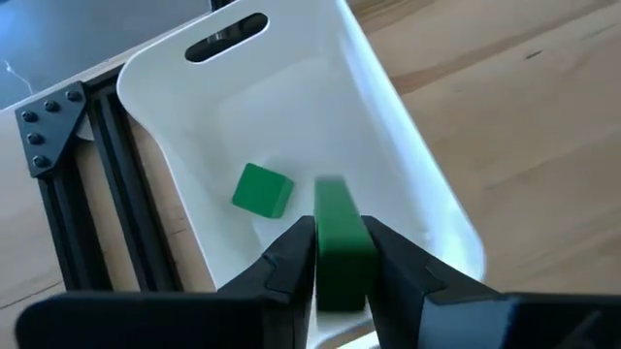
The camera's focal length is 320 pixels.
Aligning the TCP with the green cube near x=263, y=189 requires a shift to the left.
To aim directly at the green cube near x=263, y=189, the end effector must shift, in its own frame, down.
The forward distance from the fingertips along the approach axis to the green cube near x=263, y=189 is 102 mm.
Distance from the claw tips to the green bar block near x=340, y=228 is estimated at 22 mm.
